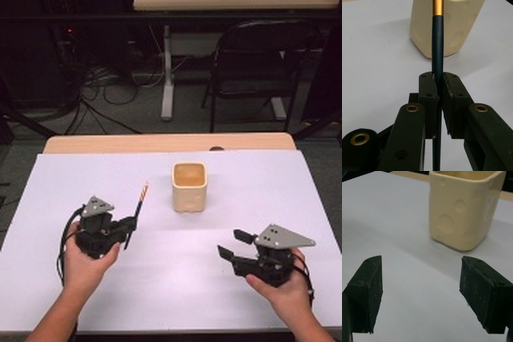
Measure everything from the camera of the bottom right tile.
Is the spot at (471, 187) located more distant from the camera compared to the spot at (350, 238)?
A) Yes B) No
B) No
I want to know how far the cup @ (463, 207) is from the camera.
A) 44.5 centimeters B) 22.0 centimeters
B) 22.0 centimeters
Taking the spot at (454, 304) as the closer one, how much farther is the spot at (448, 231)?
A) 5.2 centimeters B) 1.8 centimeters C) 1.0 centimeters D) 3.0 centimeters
A) 5.2 centimeters
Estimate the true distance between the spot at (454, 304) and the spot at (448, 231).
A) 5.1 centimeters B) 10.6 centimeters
B) 10.6 centimeters
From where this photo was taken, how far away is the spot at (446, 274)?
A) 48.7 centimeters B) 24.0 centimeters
B) 24.0 centimeters
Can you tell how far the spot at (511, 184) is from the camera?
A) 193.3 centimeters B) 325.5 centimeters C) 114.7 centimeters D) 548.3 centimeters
A) 193.3 centimeters
